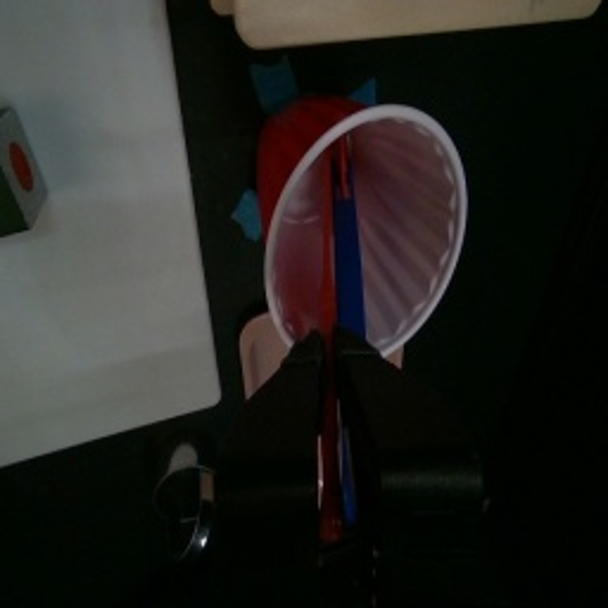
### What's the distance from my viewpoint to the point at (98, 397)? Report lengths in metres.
approx. 0.297 metres

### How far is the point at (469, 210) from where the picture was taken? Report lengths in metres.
approx. 0.329 metres

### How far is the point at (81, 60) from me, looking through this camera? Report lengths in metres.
approx. 0.203 metres

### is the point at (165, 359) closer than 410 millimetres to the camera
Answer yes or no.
yes

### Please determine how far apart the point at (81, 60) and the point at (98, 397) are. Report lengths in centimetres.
approx. 18.8 centimetres

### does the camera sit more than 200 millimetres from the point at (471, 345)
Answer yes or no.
yes

